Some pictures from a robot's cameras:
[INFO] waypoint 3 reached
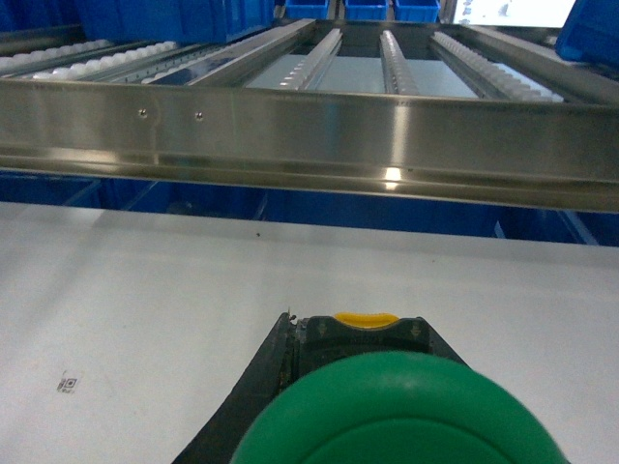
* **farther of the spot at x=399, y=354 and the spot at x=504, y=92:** the spot at x=504, y=92
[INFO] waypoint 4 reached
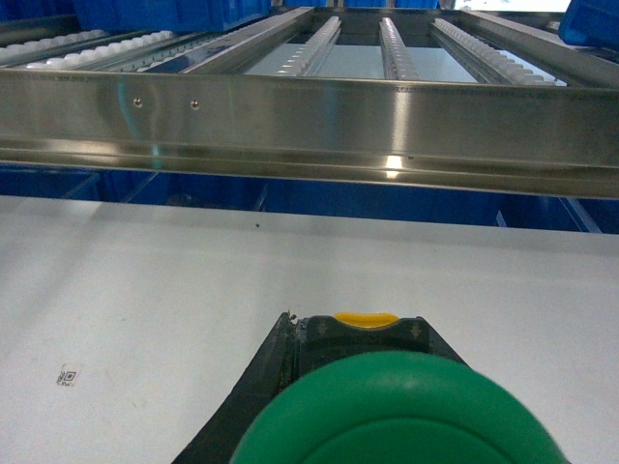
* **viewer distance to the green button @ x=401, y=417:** 0.066 meters
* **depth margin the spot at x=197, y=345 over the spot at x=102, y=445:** 0.061 meters
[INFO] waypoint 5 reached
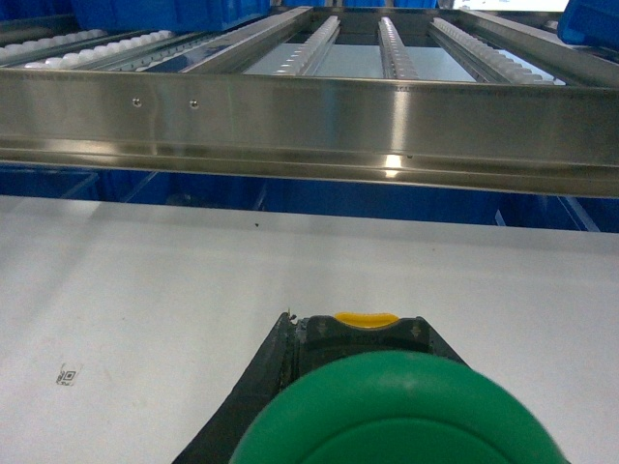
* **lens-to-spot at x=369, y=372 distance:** 0.070 meters
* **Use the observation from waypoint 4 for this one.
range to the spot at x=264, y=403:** 0.068 meters
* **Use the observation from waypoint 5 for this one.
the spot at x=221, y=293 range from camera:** 0.385 meters
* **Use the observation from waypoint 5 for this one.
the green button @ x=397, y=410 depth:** 0.067 meters
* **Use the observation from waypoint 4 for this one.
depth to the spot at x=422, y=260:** 0.420 meters
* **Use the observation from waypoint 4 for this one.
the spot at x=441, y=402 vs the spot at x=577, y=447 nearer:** the spot at x=441, y=402
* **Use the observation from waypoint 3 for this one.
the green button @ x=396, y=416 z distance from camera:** 0.067 meters
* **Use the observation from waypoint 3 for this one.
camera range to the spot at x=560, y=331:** 0.373 meters
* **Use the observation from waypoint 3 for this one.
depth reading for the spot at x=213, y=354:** 0.345 meters
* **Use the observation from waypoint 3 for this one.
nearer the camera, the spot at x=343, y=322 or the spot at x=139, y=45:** the spot at x=343, y=322
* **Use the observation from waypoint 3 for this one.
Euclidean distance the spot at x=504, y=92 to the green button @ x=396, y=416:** 0.574 meters
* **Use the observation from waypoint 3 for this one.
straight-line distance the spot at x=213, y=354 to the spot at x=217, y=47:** 0.732 meters
